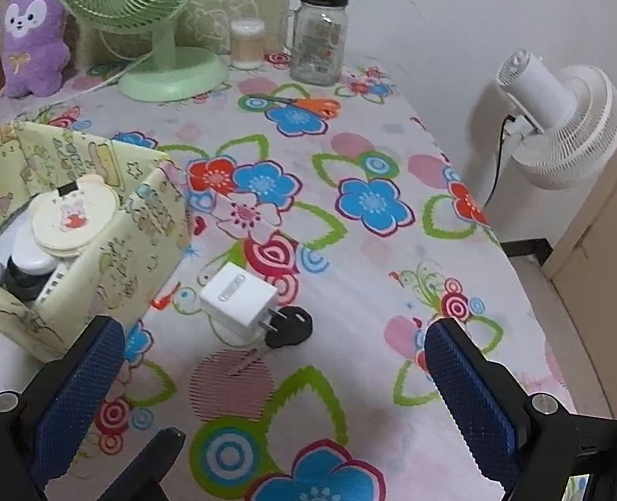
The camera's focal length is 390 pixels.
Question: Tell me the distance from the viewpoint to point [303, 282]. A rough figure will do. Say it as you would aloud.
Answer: thirty-one centimetres

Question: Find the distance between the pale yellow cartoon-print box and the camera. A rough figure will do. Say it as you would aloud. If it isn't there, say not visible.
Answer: twenty-three centimetres

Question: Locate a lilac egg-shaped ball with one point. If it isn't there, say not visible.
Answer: not visible

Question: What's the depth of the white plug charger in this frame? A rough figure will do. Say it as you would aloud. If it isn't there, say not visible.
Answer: twenty-seven centimetres

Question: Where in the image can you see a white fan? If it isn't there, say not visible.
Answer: [559, 122]

